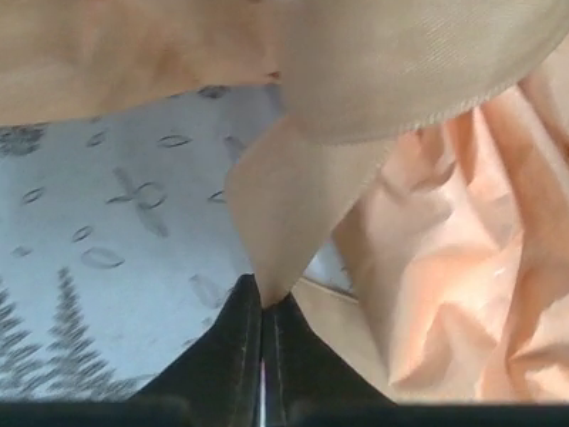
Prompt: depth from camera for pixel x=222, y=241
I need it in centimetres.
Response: Approx. 16.0 centimetres.

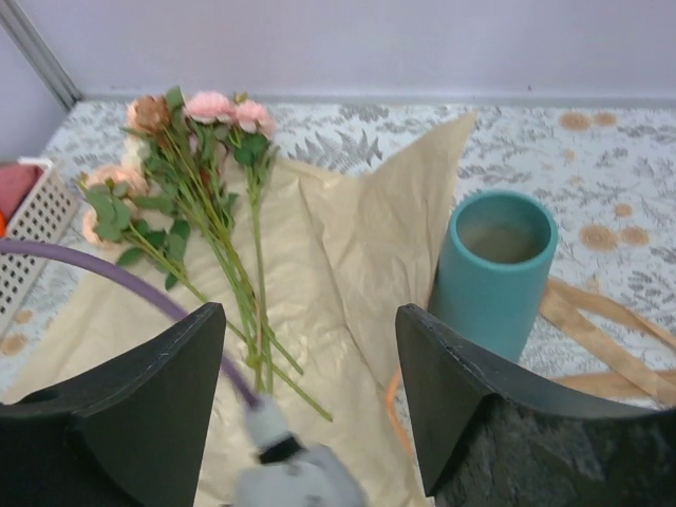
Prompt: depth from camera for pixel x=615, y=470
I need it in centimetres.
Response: Approx. 4.9 centimetres.

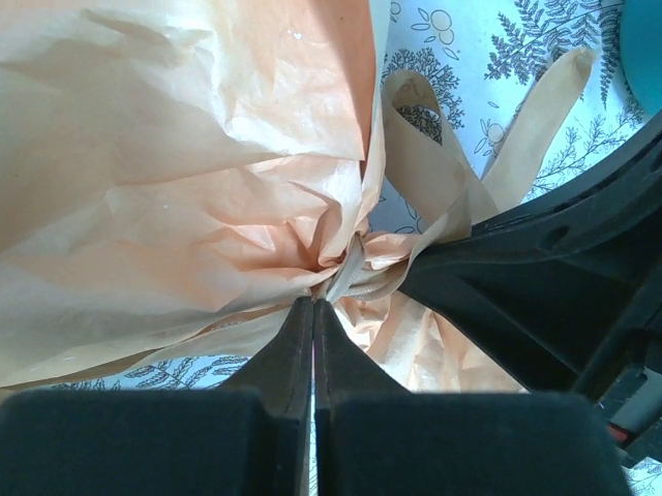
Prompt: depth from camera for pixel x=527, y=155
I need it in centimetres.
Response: Approx. 23.0 centimetres.

